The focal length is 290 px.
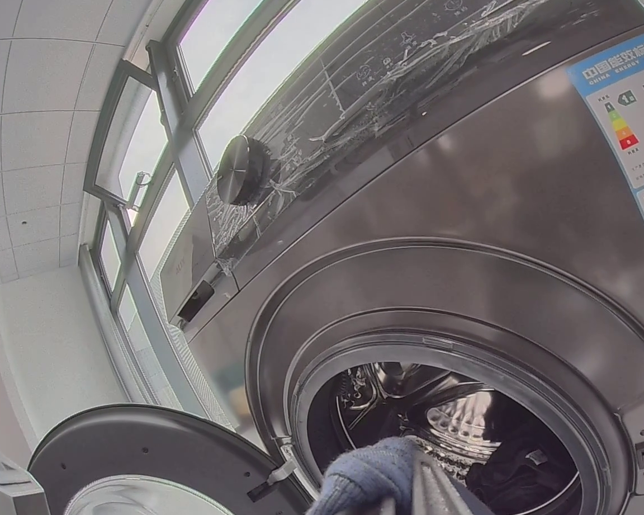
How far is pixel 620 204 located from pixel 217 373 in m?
0.46

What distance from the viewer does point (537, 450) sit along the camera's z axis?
23.4 cm

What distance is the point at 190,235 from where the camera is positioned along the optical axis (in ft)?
1.15

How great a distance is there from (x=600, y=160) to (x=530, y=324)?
10.1 centimetres

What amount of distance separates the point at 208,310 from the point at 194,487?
0.22 meters

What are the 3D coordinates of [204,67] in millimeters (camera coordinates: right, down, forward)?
(-725, -1101, 1560)

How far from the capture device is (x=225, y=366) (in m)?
0.37

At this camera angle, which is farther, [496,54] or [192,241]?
[192,241]

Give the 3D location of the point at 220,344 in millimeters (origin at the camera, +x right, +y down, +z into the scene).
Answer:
(-132, 106, 360)

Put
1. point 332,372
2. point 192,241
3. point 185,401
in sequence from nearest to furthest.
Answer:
point 332,372
point 192,241
point 185,401

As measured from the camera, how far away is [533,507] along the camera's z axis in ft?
0.64

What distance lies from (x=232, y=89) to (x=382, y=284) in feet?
5.47

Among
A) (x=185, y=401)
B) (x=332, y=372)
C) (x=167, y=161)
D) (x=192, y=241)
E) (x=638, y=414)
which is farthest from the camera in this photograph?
(x=185, y=401)

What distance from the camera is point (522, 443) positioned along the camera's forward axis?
0.27m

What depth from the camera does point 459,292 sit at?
16.6 cm

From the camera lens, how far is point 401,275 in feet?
0.62

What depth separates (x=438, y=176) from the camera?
159 mm

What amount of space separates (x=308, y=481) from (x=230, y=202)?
1.134 feet

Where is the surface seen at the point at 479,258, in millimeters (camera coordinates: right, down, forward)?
(91, -1, 153)

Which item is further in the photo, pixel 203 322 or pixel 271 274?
pixel 203 322

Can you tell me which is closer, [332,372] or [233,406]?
[332,372]

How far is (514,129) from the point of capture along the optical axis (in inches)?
5.00

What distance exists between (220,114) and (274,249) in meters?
1.62
